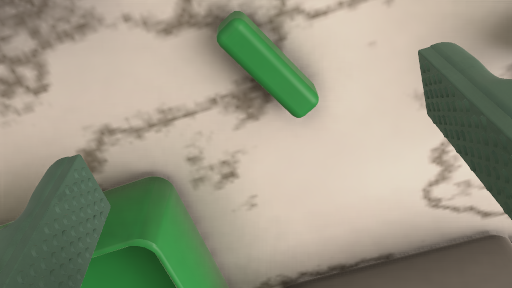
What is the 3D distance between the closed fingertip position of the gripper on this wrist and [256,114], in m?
0.070

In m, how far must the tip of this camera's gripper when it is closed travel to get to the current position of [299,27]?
0.070

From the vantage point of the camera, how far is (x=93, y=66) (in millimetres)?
201

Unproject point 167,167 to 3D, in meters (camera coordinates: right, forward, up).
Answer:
(-0.042, 0.227, -0.011)

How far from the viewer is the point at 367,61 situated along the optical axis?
0.204 m

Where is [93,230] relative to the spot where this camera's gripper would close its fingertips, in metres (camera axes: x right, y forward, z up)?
(-0.047, -0.005, -0.029)

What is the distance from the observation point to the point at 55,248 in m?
0.121

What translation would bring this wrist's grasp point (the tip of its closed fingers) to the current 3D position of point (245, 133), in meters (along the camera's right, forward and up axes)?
(-0.004, 0.073, 0.002)

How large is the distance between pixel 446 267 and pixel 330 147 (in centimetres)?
8.8

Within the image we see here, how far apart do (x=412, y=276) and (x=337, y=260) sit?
1.56 inches

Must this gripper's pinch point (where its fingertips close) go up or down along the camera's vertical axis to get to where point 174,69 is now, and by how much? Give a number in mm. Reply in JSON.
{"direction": "up", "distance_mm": 29}

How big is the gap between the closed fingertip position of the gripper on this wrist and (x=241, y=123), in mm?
71

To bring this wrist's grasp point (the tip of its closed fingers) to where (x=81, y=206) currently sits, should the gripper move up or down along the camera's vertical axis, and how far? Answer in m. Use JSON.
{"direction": "down", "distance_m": 0.021}

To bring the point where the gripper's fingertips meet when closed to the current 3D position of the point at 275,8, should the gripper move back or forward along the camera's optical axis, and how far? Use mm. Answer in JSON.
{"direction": "forward", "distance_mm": 46}

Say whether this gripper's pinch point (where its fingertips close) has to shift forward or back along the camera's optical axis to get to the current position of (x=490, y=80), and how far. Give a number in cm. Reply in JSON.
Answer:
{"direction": "back", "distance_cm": 3.9}

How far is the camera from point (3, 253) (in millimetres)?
109

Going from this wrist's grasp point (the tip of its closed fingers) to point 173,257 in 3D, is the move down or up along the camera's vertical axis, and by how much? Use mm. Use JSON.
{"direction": "down", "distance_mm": 50}

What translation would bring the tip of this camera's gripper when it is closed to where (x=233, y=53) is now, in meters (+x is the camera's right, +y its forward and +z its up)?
(-0.008, 0.036, 0.032)

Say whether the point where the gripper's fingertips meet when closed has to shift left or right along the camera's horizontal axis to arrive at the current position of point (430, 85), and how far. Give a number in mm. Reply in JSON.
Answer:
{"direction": "right", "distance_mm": 49}

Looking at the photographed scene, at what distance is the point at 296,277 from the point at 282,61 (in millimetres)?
134
